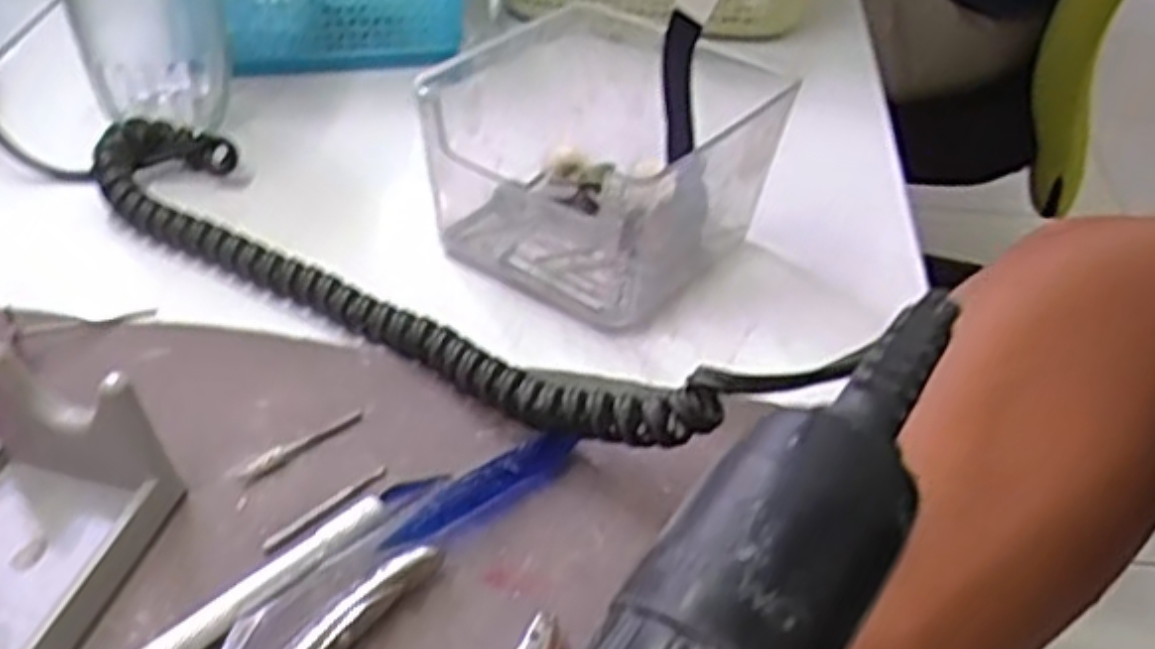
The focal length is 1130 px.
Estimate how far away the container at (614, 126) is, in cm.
39.6
